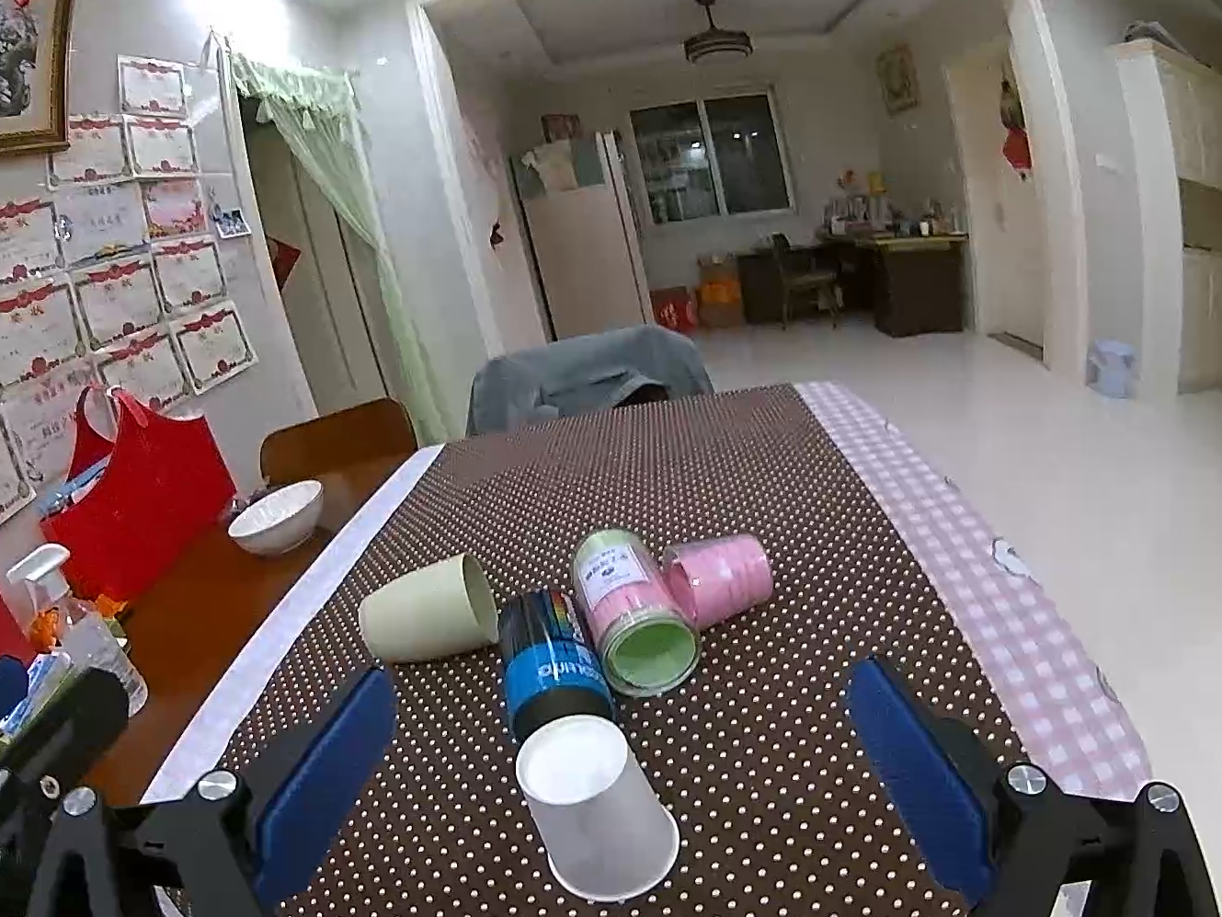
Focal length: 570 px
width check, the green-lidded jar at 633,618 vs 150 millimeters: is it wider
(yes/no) No.
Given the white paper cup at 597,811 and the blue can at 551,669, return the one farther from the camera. blue can
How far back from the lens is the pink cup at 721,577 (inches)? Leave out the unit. 15.7
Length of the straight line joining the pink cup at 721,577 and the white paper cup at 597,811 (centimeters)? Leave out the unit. 21.2
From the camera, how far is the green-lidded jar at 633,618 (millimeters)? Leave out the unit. 354
